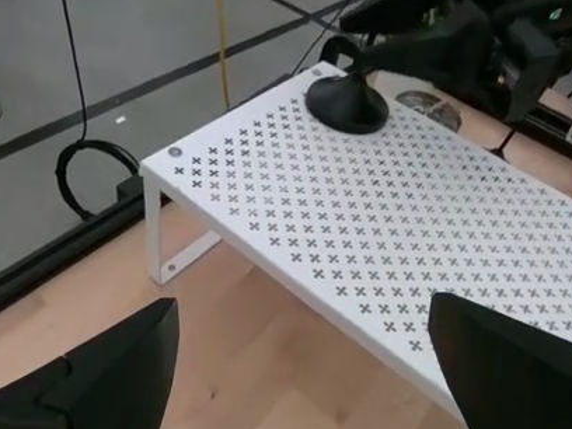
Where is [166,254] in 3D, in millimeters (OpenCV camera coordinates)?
(-110, 37, 408)

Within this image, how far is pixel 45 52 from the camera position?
205.3 cm

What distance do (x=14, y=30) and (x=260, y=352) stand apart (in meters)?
2.40

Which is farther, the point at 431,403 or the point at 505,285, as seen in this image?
the point at 431,403

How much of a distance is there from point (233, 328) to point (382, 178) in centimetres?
17.0

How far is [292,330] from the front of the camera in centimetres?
38.5

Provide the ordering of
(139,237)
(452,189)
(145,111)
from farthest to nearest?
(145,111), (139,237), (452,189)

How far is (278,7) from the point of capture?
2834 millimetres

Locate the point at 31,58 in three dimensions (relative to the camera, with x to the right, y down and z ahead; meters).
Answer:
(-1.150, -0.706, 1.997)

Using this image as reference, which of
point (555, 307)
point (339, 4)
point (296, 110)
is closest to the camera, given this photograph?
point (555, 307)

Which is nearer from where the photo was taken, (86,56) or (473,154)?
(473,154)

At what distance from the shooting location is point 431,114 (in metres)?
0.51

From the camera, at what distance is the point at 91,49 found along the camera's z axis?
2133mm

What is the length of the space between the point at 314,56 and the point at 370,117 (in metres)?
2.29

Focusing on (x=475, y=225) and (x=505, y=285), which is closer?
(x=505, y=285)

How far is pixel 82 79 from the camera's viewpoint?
6.447 ft

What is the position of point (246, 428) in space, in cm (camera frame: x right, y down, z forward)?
(-2.9, 15.5, 32.2)

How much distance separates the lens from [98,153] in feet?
5.43

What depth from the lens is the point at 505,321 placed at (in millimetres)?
88

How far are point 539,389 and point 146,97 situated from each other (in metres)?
2.08

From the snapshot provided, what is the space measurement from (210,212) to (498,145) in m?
0.52

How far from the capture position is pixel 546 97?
0.76m
